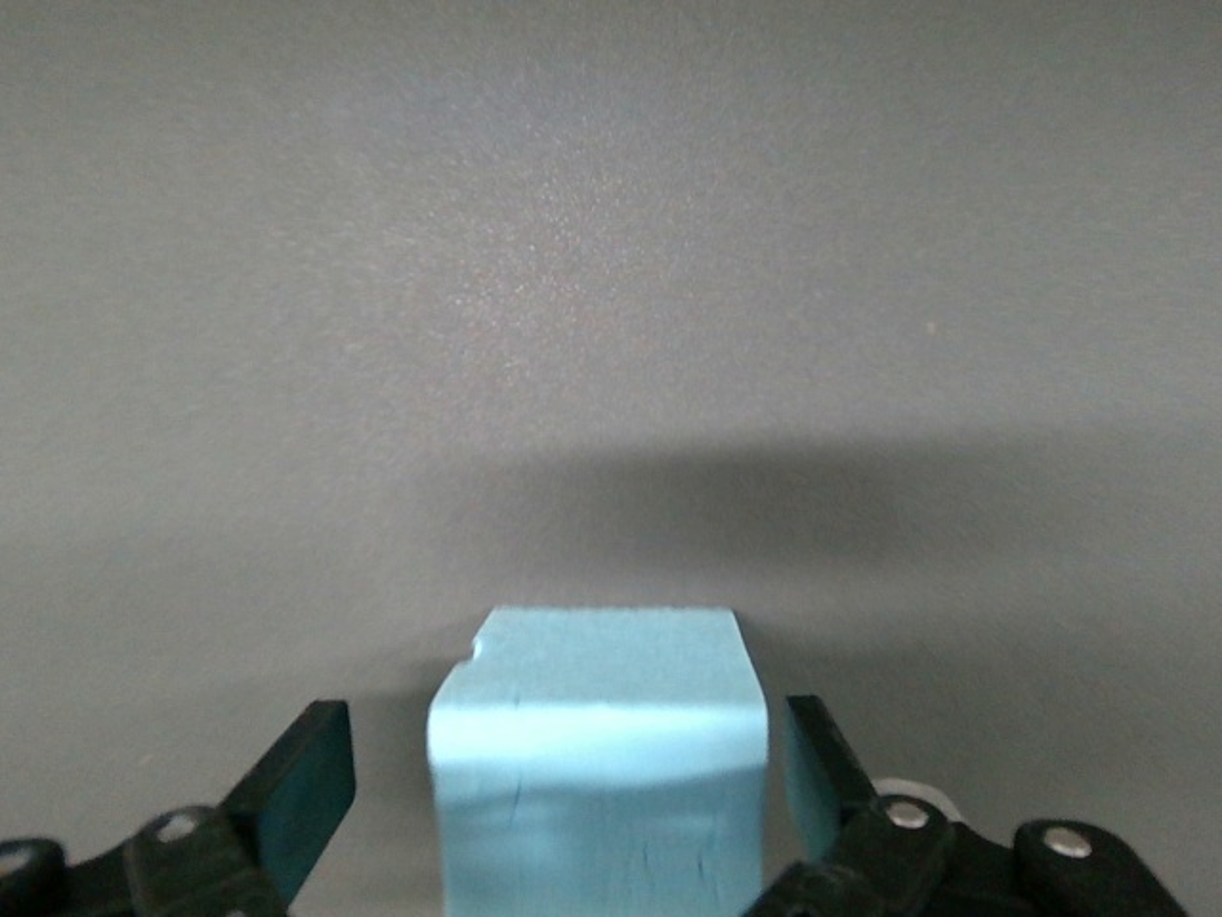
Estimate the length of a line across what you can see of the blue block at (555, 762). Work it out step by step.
Physical size ≈ 5.5 cm
Opposite edges: (430, 762), (764, 762)
Size in the image = 764 - 430 = 334 px
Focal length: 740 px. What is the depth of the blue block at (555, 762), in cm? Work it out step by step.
Depth = focal length · physical size / size in the image = 740 · 5.5 / 334 = 12.2 cm
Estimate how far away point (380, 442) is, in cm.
17.5
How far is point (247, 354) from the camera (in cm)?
17.4
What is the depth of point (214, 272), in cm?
17.3
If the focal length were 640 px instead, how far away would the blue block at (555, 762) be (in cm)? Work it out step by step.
Depth = focal length · physical size / size in the image = 640 · 5.5 / 334 = 10.5 cm
